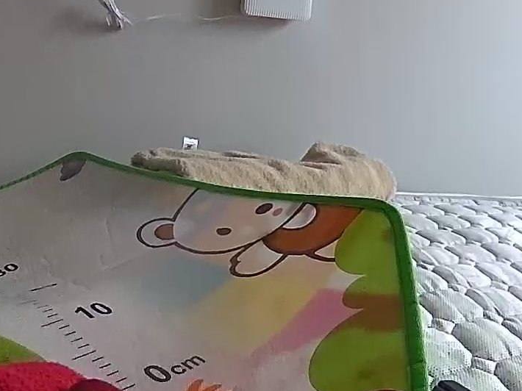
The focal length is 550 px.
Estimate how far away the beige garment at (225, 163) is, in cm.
91.1
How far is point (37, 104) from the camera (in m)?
0.892
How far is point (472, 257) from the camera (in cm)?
71.4
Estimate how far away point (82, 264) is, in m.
0.572
